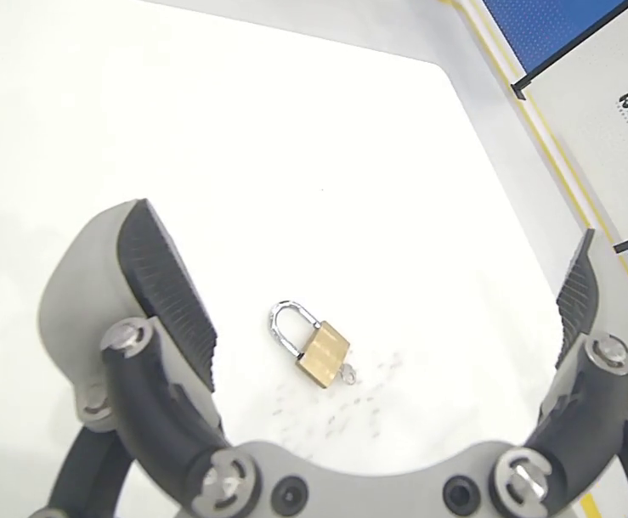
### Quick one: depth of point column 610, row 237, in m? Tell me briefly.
In camera coordinates, point column 610, row 237 has a depth of 2.447 m.

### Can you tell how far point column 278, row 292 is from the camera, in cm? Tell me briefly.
Point column 278, row 292 has a depth from the camera of 35.9 cm.

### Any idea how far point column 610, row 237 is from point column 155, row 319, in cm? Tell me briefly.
The real-world distance between point column 610, row 237 and point column 155, row 319 is approximately 311.2 cm.

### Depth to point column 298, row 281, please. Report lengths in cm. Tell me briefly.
The z-distance from the camera to point column 298, row 281 is 37.3 cm.

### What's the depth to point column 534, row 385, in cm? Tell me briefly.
From where the picture was taken, point column 534, row 385 is about 52.2 cm away.

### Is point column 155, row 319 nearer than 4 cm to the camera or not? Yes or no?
no

